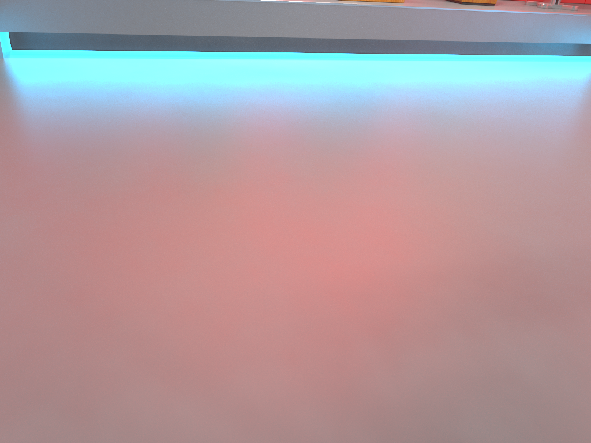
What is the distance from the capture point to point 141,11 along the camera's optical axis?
2.08 meters

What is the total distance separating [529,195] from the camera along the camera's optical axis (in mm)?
1135

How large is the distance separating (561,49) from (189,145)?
2.68m

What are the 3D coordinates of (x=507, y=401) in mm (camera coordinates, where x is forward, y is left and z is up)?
(591, -245, -208)

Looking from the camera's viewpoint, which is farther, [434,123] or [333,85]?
[333,85]

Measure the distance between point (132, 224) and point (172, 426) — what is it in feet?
1.50

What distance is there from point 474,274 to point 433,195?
306 millimetres

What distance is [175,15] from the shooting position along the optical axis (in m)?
2.13

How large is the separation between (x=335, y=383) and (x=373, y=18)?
215cm

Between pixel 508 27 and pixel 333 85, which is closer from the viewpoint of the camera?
pixel 333 85

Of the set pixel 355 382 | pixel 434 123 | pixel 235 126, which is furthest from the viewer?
pixel 434 123

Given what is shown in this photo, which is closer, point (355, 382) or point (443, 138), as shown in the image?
point (355, 382)

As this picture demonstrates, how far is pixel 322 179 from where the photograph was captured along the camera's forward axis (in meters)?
1.14

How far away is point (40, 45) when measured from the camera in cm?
221

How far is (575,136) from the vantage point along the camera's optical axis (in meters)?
1.56

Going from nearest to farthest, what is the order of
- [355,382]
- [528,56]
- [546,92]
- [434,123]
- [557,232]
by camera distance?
[355,382]
[557,232]
[434,123]
[546,92]
[528,56]

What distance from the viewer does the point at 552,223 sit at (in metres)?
1.02

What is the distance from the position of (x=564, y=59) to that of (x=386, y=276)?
275cm

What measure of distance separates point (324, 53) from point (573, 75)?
4.02ft

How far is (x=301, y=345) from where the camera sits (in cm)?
65

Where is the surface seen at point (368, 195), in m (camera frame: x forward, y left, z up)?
(1.08, -0.15, 0.05)

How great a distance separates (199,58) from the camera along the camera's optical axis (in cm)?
227

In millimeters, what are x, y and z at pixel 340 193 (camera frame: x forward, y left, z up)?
(1077, -95, 59)
